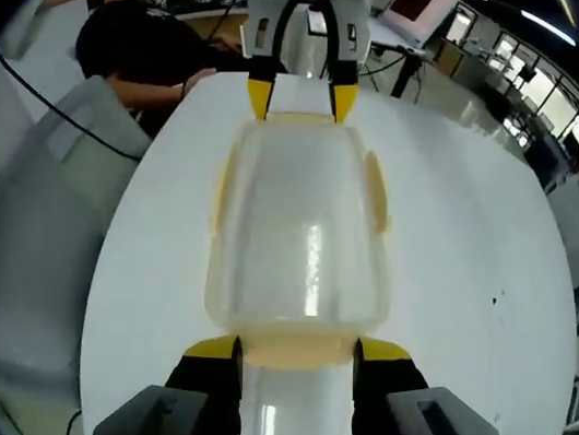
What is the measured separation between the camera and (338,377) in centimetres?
19.4

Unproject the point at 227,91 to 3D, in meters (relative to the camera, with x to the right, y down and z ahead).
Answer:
(-0.130, -0.270, 0.427)

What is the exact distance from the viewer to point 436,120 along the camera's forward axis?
1.581 feet

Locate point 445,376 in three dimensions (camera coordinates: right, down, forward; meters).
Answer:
(0.199, 0.197, 0.191)

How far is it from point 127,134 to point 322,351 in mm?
397

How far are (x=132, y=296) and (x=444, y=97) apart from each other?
3908 millimetres

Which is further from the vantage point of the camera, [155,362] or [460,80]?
[460,80]

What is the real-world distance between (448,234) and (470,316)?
0.13 metres

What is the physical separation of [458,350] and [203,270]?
34.3 centimetres

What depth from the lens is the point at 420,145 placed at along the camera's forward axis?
1.316ft

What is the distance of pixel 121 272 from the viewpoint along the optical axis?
0.734 feet

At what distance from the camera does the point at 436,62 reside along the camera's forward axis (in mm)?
3364

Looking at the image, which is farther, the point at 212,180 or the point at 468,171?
the point at 468,171

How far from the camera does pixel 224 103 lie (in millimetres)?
402

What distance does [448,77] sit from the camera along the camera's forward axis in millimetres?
3353

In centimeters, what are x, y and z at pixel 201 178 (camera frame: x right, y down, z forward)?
(-12.2, -5.5, 30.3)

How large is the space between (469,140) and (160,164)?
0.72 meters

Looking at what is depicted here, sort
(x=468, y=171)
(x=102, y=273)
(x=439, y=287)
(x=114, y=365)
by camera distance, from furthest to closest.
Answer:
1. (x=468, y=171)
2. (x=439, y=287)
3. (x=102, y=273)
4. (x=114, y=365)

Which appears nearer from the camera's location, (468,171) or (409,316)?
(409,316)

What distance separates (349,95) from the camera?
171 millimetres

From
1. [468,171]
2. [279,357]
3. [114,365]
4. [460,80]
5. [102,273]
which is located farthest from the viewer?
[460,80]

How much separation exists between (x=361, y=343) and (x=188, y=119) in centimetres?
42.7

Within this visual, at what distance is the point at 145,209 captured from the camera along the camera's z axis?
27.0cm
